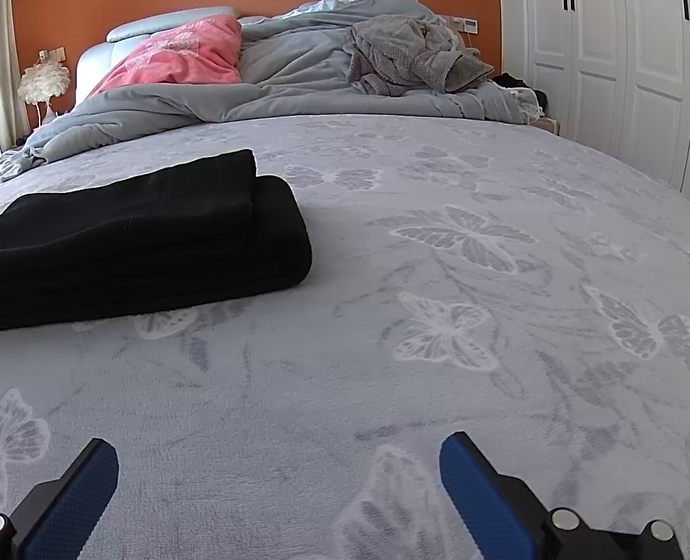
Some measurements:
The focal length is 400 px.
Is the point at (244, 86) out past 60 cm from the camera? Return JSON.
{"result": true}
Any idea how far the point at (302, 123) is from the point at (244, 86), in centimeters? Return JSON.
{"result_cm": 29.0}
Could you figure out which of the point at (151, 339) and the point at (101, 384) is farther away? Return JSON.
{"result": "point at (151, 339)"}
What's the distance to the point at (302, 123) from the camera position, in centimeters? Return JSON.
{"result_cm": 92.3}
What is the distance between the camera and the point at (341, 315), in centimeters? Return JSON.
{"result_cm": 23.6}
